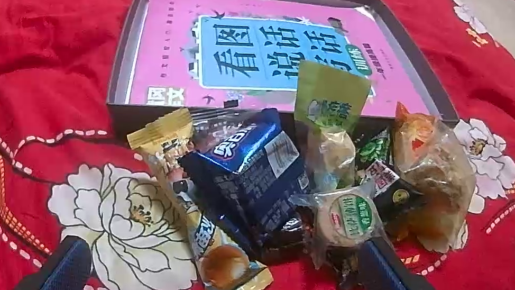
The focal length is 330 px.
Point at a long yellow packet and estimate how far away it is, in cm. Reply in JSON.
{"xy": [232, 279], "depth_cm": 17.1}
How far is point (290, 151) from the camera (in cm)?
18.8
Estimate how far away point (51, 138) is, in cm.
20.4
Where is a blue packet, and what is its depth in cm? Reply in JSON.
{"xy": [247, 176], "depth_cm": 16.6}
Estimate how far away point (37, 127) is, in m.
0.20
